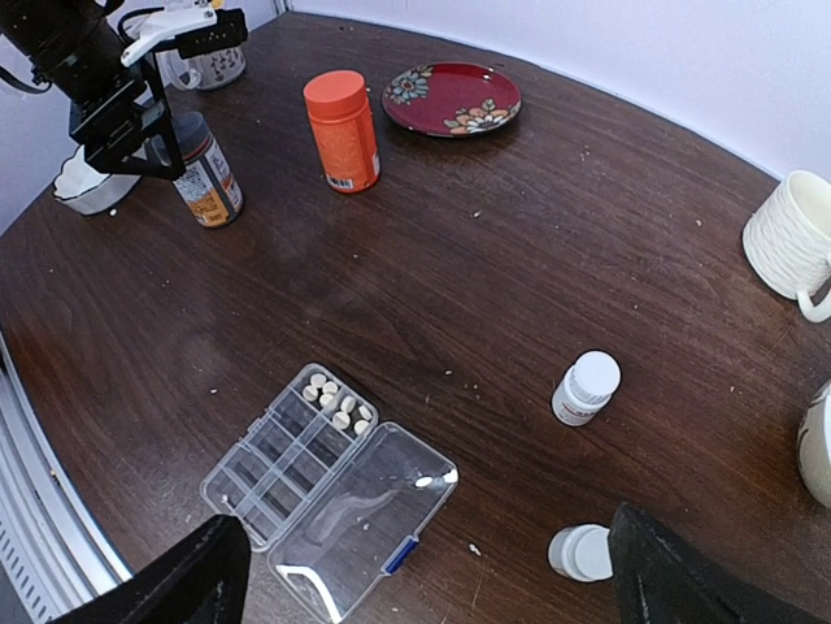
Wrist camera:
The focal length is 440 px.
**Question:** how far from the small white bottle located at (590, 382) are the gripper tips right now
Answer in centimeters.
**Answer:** about 17.8 cm

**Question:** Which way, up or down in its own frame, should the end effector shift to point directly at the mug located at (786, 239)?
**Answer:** up

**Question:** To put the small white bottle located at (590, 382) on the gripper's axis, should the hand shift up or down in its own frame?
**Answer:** down

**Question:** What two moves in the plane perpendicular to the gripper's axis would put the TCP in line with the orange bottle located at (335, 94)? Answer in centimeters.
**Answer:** 7.2 cm to the left and 11.6 cm up

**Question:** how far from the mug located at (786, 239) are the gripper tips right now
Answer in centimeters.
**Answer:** about 39.3 cm

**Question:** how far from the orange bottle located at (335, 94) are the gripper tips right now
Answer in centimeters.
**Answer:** about 33.0 cm

